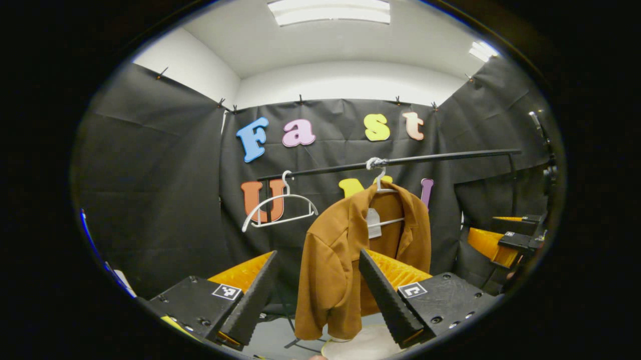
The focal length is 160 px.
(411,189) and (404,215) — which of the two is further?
(411,189)

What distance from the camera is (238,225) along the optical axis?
0.937m

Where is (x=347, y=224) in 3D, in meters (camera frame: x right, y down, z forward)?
(0.061, 0.099, 0.332)

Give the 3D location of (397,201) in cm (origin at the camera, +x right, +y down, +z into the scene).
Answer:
(20.5, 5.1, 38.1)

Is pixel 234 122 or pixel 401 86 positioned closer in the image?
pixel 234 122

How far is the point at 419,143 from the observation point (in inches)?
36.55

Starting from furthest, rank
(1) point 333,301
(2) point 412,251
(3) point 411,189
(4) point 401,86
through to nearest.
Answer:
(4) point 401,86
(3) point 411,189
(2) point 412,251
(1) point 333,301

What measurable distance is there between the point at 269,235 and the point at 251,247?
0.658 ft

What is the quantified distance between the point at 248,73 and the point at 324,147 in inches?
78.53

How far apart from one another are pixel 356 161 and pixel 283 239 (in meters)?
0.699

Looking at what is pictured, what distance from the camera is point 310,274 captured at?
30.2 cm

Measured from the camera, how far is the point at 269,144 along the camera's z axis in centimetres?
96.8

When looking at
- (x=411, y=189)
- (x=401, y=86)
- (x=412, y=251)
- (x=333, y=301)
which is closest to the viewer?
(x=333, y=301)

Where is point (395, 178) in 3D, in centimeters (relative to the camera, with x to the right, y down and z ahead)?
(47.4, -4.1, 91.3)

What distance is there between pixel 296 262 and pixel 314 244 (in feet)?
2.420

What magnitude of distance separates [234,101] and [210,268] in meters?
2.050

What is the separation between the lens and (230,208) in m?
0.941

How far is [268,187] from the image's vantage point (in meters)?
0.578

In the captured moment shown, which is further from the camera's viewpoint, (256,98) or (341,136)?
(256,98)

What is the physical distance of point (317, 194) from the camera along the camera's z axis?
3.043 ft

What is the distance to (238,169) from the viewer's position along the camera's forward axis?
962 millimetres

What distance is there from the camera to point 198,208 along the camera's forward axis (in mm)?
743

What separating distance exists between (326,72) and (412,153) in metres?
1.580
